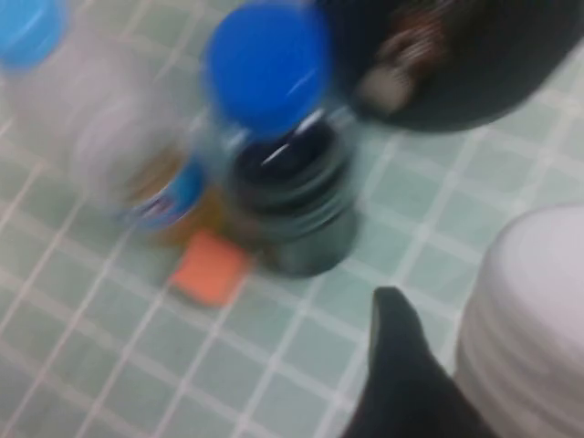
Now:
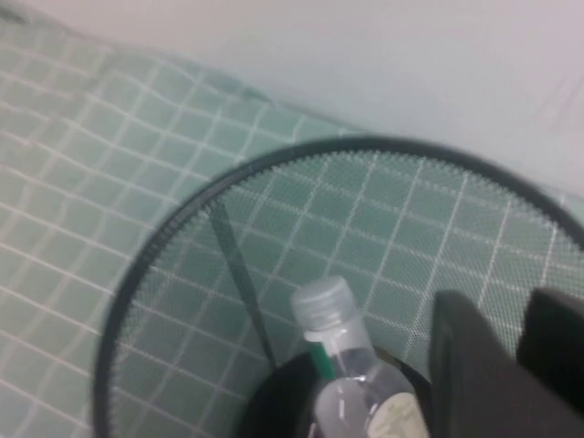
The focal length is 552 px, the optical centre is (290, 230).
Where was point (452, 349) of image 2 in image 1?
on the gripper
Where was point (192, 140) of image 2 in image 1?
out of view
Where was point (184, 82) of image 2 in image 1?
out of view
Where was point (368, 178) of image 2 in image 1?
out of view
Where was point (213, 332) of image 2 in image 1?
out of view
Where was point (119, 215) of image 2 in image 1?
out of view
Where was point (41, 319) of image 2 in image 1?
out of view
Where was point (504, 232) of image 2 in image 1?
out of view
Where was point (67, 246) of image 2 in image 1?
out of view
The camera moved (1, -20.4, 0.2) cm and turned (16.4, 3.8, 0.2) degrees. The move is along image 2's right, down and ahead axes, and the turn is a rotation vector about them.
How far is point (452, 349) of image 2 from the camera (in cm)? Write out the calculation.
Same point in image 1: it moves with the camera, so can't triangulate
Estimated depth ≈ 9.5 cm
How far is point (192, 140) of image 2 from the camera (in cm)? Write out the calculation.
Same point in image 1: out of view, so can't triangulate
Estimated depth ≈ 68.5 cm
